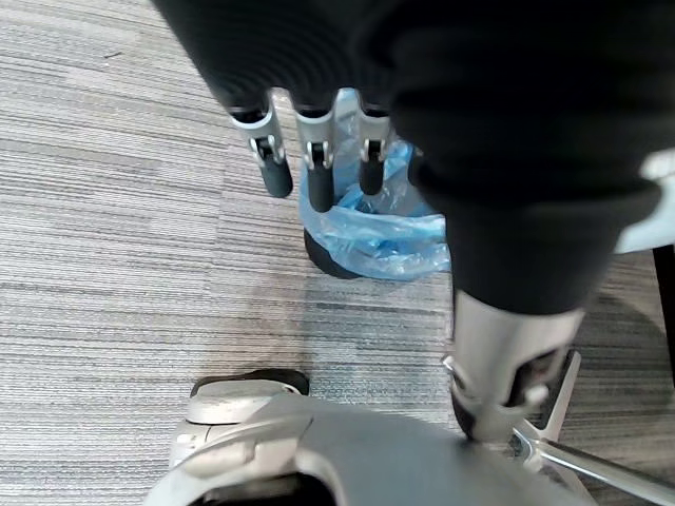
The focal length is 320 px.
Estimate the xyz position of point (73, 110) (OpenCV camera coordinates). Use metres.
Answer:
(-0.481, -0.268, 0.556)

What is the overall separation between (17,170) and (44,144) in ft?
0.193

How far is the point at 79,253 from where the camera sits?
0.513m

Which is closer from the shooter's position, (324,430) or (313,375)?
(324,430)

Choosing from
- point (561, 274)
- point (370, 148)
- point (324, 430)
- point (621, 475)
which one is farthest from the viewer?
point (621, 475)

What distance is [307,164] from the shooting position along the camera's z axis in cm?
15.1

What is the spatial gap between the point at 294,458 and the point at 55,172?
67.2cm

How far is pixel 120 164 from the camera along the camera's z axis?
55.7cm

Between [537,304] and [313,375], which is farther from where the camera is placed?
[313,375]

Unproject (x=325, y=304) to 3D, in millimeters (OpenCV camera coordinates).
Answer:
(-41, 77, 595)

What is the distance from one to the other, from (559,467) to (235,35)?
2.647 ft

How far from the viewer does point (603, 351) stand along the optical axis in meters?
0.726

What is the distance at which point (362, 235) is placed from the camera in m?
0.305

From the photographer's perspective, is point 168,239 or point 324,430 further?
point 168,239

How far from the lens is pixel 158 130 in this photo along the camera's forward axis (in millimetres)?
587

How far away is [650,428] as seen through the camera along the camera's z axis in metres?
0.711

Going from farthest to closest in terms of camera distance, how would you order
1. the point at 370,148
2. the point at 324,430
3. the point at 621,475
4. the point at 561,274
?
the point at 621,475, the point at 370,148, the point at 324,430, the point at 561,274

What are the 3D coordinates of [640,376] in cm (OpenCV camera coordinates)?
(67.9, 26.4, 73.6)

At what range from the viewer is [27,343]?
0.471m

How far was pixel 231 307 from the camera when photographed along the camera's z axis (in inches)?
21.72

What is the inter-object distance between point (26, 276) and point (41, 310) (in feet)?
0.192

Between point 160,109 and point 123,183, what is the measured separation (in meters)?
0.161

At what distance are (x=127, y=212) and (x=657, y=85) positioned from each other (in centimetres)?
65.4
